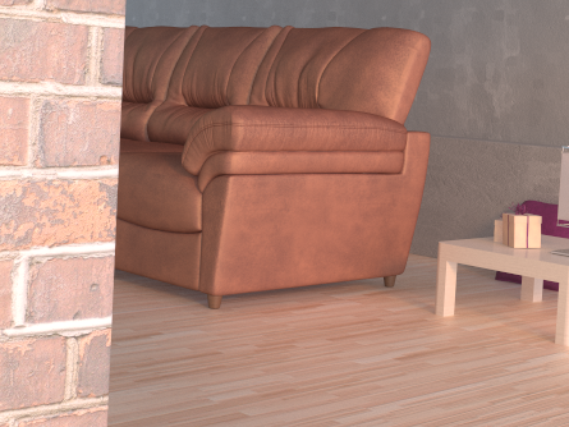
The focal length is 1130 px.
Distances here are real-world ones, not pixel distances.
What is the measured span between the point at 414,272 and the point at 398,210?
55 cm

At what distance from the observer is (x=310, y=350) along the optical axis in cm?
315

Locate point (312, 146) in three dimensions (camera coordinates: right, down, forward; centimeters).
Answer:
(9, -22, 370)

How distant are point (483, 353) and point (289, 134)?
0.94 meters

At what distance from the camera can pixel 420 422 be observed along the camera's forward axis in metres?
2.52

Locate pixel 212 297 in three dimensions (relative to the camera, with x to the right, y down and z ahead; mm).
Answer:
(-225, 264, 3641)

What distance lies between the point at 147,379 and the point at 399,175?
1.55 metres

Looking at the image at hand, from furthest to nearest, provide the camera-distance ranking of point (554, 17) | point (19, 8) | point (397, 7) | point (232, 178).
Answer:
1. point (397, 7)
2. point (554, 17)
3. point (232, 178)
4. point (19, 8)

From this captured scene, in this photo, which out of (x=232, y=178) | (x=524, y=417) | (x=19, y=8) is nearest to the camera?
(x=19, y=8)

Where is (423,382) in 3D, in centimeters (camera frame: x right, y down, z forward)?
(35, 43, 286)

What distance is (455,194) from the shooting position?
192 inches

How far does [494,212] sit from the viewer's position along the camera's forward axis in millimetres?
4720

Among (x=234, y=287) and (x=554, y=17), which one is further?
(x=554, y=17)

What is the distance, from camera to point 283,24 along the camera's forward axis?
5918 millimetres

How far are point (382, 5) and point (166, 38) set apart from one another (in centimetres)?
106

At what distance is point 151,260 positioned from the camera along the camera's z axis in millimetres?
3848

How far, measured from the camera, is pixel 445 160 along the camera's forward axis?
4.91 meters

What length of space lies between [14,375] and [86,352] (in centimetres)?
6

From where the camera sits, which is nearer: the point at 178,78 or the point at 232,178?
the point at 232,178

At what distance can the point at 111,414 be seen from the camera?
2.49m

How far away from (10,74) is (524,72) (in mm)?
4156

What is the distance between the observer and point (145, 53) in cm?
510

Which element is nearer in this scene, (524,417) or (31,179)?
(31,179)
